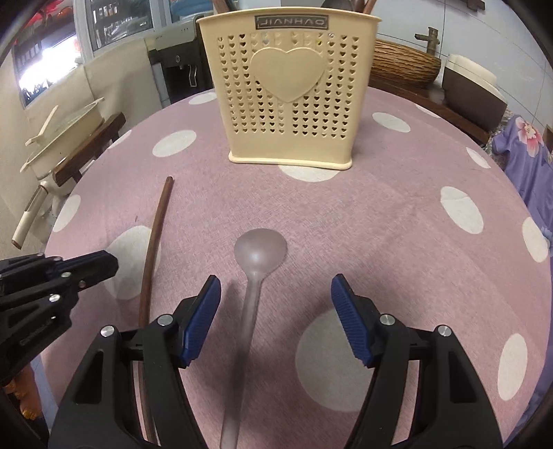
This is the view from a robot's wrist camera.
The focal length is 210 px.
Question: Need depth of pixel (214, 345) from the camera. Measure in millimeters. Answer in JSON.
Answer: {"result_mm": 111}

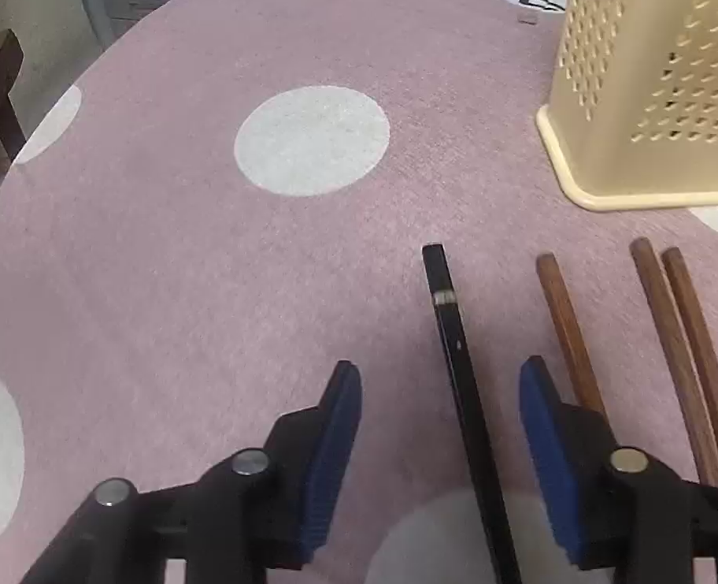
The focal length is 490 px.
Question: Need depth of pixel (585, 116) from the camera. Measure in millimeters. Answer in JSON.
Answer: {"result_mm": 149}

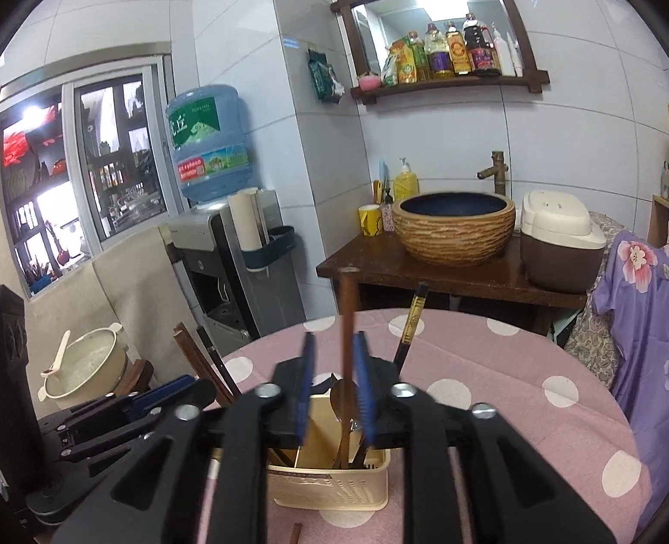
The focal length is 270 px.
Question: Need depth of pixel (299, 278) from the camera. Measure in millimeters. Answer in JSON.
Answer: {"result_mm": 1013}

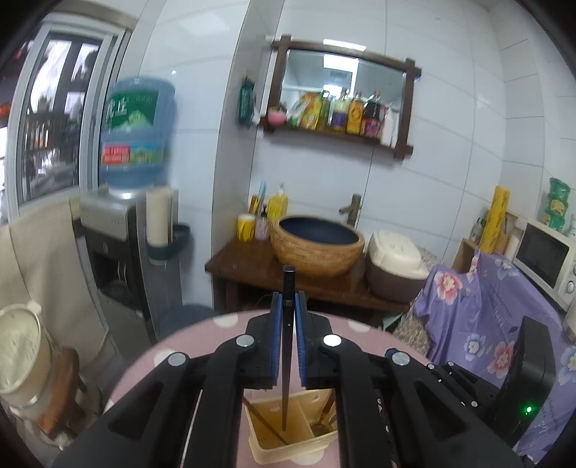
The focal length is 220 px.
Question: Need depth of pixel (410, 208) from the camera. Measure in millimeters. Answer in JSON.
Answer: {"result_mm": 1032}

